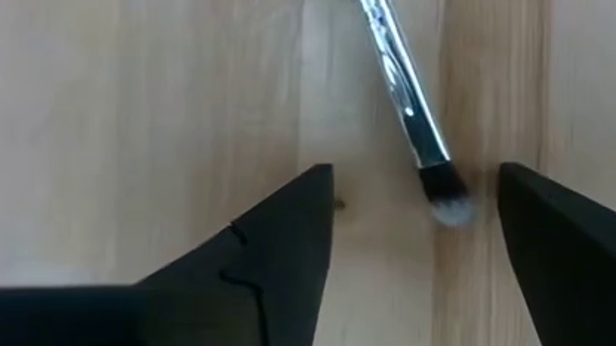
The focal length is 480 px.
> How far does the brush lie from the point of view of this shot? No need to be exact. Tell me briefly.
I'd say 4 inches.
